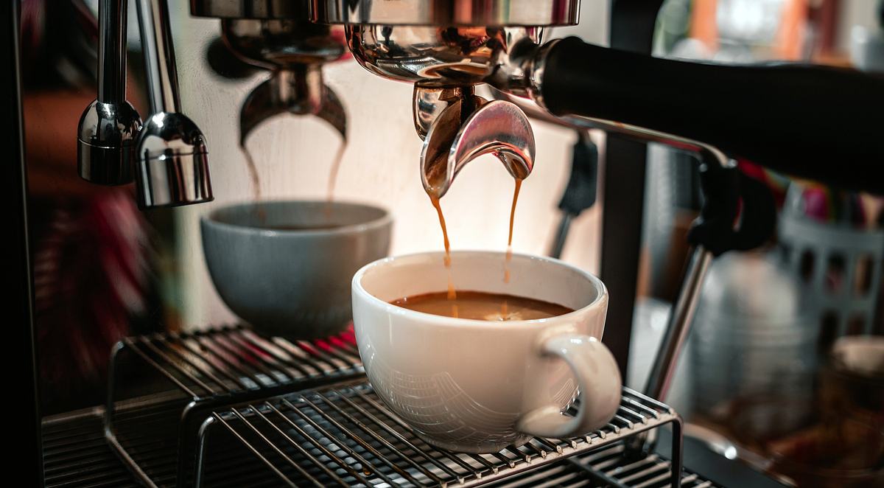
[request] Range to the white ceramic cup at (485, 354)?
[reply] Estimated at 49.8 centimeters.
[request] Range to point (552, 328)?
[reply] Estimated at 50.0 centimeters.
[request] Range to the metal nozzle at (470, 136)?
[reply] Estimated at 48.2 centimeters.
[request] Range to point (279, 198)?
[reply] Estimated at 59.4 centimeters.
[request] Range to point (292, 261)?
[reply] Estimated at 58.0 centimeters.
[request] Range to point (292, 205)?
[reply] Estimated at 59.9 centimeters.
